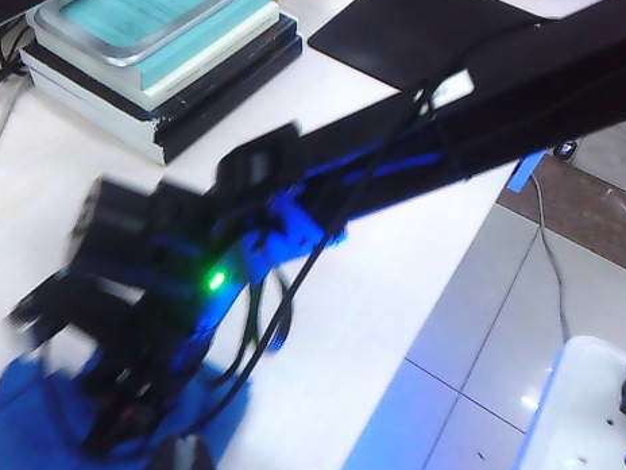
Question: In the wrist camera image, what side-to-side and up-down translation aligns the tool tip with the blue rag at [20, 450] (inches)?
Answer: 6.3 in to the left / 12.3 in down

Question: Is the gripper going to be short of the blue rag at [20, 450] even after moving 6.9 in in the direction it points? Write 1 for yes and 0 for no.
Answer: 1

